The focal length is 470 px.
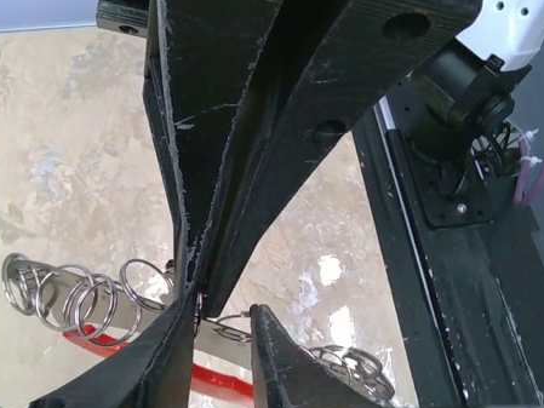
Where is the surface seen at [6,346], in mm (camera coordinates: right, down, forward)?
(-242, 130, 408)

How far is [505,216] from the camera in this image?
495 millimetres

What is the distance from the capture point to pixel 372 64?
0.09 m

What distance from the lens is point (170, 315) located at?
0.12 metres

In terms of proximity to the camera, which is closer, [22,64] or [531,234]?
[531,234]

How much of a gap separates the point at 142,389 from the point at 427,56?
0.08 m

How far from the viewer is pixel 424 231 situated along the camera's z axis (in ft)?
1.59

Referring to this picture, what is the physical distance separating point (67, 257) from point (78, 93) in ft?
0.71

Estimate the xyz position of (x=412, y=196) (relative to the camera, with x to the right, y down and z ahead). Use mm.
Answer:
(147, -7, 506)

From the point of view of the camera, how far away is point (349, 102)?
10.2 centimetres

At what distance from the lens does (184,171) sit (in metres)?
0.11

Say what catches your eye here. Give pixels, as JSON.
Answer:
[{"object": "wire link", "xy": [229, 329]}]

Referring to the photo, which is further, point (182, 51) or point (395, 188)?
point (395, 188)

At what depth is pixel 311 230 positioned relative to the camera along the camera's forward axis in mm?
485

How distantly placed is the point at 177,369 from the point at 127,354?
0.069 ft

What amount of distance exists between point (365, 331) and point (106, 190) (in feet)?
0.99

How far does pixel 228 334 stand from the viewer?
169mm

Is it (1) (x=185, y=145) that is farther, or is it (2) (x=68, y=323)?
(2) (x=68, y=323)
